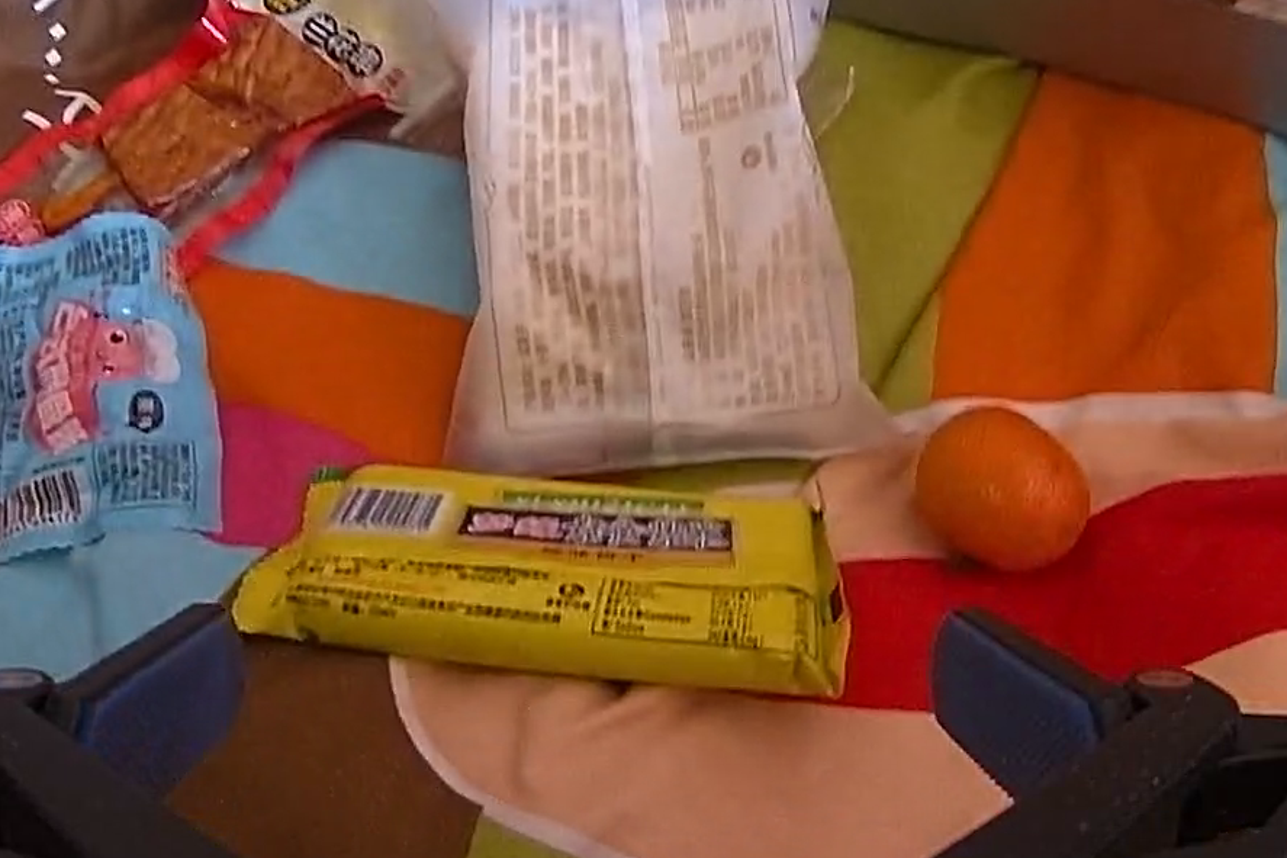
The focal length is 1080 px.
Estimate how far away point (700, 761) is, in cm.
16.6
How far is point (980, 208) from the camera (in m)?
0.26
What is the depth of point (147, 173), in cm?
27.1
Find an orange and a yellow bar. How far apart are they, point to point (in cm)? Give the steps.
Orange: pixel (997, 488), depth ~ 20.0 cm
Yellow bar: pixel (549, 565), depth ~ 18.8 cm
Offset across the image ~ 8.8 cm
Depth offset = 20.0 - 18.8 = 1.2 cm
Distance = sqrt(offset across the image**2 + depth offset**2) = sqrt(8.8**2 + 1.2**2) = 8.9 cm
